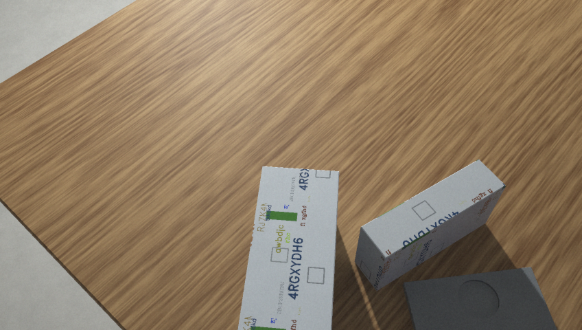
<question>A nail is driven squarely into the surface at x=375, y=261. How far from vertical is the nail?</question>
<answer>90°</answer>
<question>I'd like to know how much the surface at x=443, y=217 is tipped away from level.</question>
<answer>1°</answer>
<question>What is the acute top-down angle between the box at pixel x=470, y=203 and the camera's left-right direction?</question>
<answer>32°</answer>
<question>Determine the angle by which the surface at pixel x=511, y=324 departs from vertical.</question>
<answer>90°</answer>
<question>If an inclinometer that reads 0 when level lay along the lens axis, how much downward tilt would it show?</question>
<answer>54°</answer>
